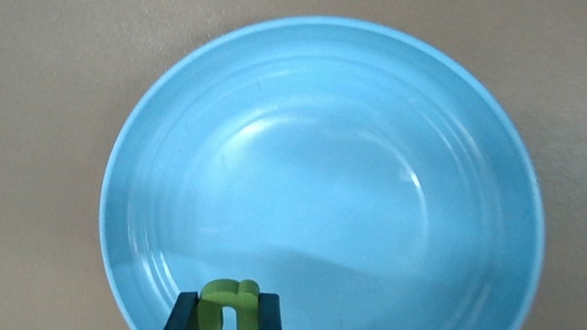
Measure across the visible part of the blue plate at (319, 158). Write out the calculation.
True size ~ 19.2 cm
Edge pixels: (114, 147), (542, 240)
Apparent size = sqrt((542 - 114)**2 + (240 - 147)**2) = 438 px
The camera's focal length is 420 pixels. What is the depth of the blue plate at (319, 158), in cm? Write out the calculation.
Depth = focal length * true size / apparent size = 420 * 19.2 / 438 = 18.4 cm
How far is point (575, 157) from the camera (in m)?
0.19
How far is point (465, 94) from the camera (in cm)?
17.1
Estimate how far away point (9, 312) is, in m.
0.25
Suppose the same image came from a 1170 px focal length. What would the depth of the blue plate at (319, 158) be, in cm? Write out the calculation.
Depth = focal length * true size / apparent size = 1170 * 19.2 / 438 = 51.3 cm
